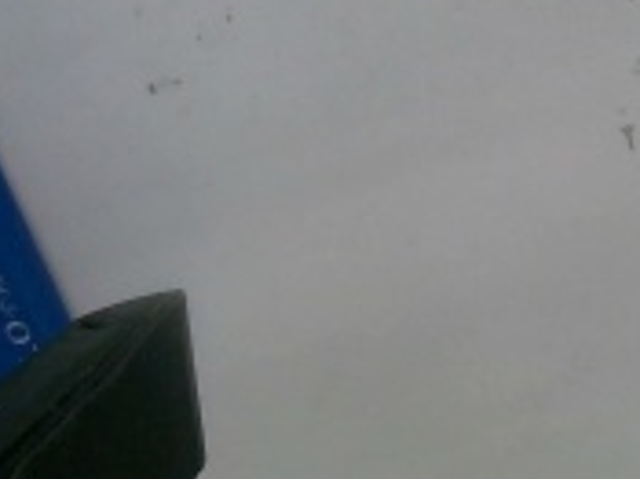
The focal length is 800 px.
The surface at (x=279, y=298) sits 0.257 metres from the camera.
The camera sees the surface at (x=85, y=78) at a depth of 0.259 metres.
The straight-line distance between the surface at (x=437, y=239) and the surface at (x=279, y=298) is 0.053 metres.
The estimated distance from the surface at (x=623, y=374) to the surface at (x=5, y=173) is 0.203 metres.
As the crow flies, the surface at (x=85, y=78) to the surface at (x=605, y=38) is 0.157 metres.
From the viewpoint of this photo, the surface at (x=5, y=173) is 0.268 metres away.
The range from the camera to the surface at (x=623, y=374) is 0.238 metres.
